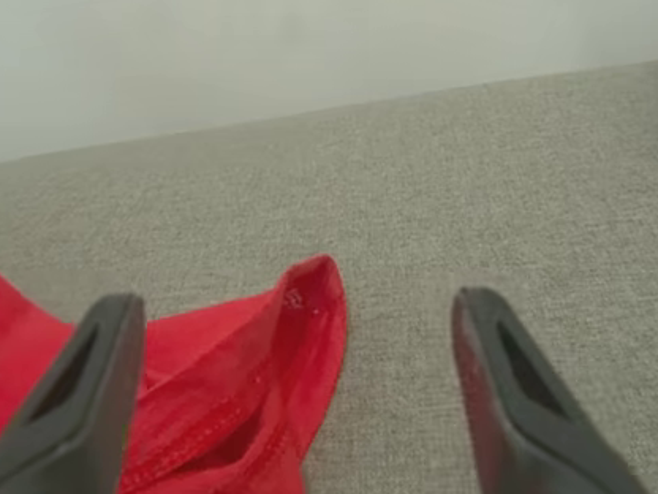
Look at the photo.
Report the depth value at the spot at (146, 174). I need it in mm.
Looks like 348 mm.

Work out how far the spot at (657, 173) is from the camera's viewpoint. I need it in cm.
About 26.8 cm from the camera.

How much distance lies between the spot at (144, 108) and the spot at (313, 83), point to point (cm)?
About 12.3 cm, straight-line.

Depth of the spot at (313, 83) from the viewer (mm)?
It's about 531 mm away.

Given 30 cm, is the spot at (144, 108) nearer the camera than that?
No

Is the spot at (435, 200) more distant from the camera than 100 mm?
Yes

